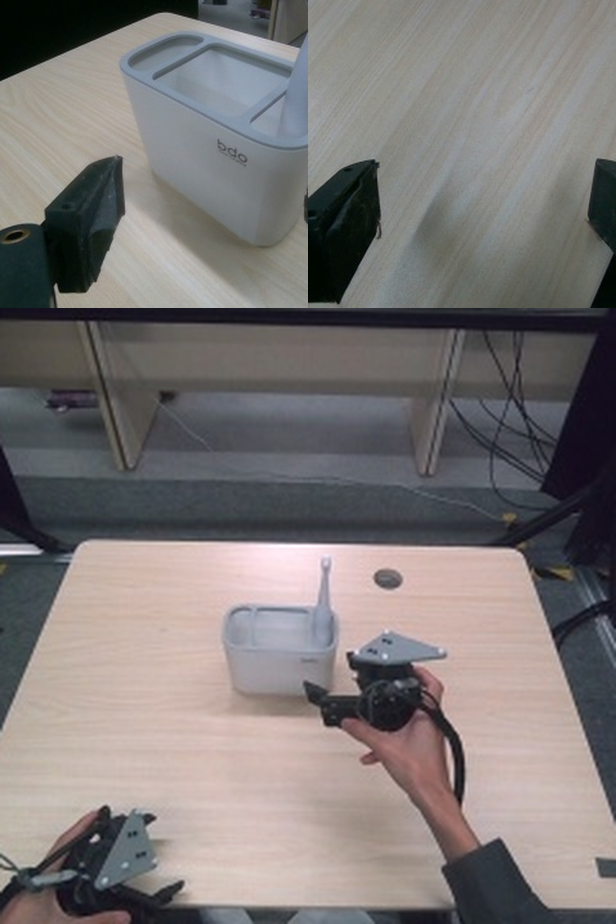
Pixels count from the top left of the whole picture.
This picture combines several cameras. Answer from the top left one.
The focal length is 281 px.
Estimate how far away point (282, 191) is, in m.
0.16
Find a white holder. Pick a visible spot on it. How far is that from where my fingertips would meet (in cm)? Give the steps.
Where the fingertips would meet: pixel (211, 170), depth ≈ 11.2 cm
White holder: pixel (219, 155), depth ≈ 16.5 cm
Ahead = object depth − fingertip depth = 16.5 − 11.2 = 5.3 cm
Right of the fingertips ≈ 0.9 cm
Down from the fingertips ≈ -0.6 cm
Distance = √(ahead² + right² + down²) = √(5.3² + 0.9² + (-0.6)²) = 5.4 cm
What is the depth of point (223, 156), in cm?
16.4
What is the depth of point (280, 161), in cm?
13.8
